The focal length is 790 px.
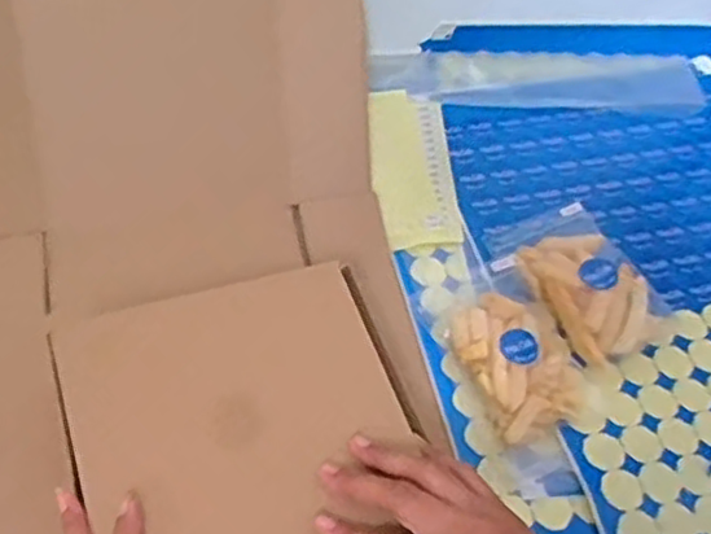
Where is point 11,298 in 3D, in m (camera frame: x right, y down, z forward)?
(-0.271, 0.024, 0.588)

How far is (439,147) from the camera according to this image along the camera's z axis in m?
0.758

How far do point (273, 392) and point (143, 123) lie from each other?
27.6cm

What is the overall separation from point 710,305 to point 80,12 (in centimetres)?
56.1

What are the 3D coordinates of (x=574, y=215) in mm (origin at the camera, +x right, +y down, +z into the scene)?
(184, -42, 718)

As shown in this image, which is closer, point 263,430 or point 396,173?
point 263,430

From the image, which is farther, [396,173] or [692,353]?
[396,173]

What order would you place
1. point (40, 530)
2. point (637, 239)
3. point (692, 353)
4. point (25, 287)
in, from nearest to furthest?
point (40, 530), point (25, 287), point (692, 353), point (637, 239)

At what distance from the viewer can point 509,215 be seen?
728 mm

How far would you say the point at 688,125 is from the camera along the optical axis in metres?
0.814

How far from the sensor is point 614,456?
0.603 metres

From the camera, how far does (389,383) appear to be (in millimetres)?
513

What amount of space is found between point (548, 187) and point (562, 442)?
25.0 centimetres

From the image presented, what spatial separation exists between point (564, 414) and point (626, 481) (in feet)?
0.204

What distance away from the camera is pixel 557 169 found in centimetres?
76.8

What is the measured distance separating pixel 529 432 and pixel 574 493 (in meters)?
0.052

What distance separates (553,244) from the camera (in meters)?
0.681

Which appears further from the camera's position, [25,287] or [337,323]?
[25,287]

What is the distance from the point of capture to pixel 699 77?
0.855m

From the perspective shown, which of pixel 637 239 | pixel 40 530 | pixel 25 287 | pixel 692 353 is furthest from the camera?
pixel 637 239

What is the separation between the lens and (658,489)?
1.961 ft

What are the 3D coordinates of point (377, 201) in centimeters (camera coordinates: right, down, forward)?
(1.6, -5.4, 68.3)

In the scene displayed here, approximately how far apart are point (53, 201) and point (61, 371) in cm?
19.0
